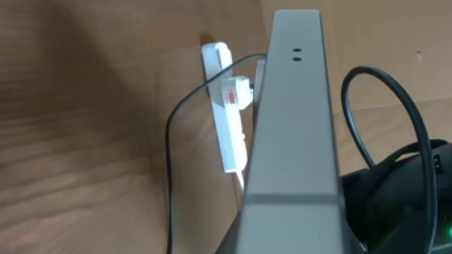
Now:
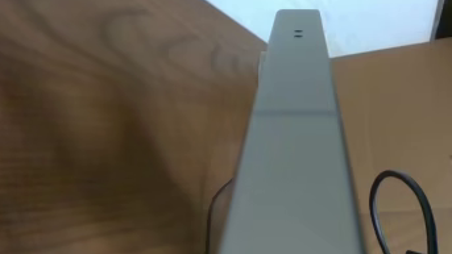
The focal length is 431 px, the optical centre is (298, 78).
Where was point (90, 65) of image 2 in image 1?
out of view
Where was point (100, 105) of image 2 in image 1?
[10, 10]
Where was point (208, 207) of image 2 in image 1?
[167, 119]
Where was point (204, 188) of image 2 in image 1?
[160, 98]
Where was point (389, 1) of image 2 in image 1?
out of view
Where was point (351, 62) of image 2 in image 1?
out of view
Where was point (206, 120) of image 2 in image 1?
[153, 25]
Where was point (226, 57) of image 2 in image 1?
out of view
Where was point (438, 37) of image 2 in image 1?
out of view
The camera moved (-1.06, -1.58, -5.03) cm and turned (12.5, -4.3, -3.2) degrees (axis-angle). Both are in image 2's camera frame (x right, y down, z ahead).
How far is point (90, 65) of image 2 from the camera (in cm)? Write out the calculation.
In image 1: out of view, so can't triangulate
Estimated depth ≈ 38.9 cm
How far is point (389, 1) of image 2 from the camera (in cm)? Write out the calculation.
In image 1: out of view, so can't triangulate
Estimated depth ≈ 77.3 cm
